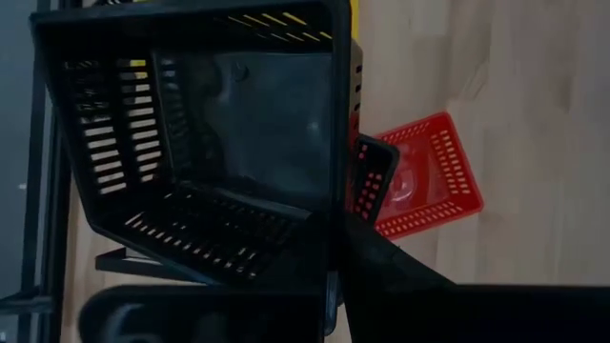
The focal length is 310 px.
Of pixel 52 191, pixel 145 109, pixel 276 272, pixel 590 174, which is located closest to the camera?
pixel 276 272

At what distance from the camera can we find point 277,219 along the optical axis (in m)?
0.18

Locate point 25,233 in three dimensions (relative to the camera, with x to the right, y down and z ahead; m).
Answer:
(-0.419, 0.088, 0.454)

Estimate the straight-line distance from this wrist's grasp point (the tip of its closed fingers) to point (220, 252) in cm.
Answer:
7.2

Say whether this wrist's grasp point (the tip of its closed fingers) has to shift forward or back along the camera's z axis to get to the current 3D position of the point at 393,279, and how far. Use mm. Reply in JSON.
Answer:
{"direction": "back", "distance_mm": 48}

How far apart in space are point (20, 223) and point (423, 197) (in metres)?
0.58

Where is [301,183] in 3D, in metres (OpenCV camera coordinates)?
(-0.003, 0.005, 0.177)

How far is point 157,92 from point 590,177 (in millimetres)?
464

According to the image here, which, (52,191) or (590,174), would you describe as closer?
(590,174)

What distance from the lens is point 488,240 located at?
1.231ft

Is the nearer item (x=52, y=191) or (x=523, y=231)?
(x=523, y=231)

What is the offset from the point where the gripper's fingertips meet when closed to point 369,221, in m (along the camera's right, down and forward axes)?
(0.030, 0.012, 0.092)

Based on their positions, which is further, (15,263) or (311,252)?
(15,263)

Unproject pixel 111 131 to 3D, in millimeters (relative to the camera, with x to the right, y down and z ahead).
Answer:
(-114, -25, 179)

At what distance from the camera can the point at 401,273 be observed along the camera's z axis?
0.208ft

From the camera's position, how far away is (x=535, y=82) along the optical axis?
370 millimetres

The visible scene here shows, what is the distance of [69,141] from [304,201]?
0.13 meters

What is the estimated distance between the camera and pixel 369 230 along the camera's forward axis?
0.288 feet

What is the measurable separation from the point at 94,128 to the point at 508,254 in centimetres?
43.4

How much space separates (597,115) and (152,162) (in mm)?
474

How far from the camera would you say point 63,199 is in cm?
45.0

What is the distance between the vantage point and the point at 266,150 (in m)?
0.18

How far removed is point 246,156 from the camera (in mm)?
188

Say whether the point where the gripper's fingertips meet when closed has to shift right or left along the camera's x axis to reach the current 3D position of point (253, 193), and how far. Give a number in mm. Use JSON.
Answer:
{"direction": "left", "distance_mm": 44}

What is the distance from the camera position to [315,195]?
0.18m

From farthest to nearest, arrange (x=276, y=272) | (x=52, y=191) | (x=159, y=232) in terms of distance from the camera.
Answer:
(x=52, y=191)
(x=159, y=232)
(x=276, y=272)

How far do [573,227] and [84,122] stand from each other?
1.601 feet
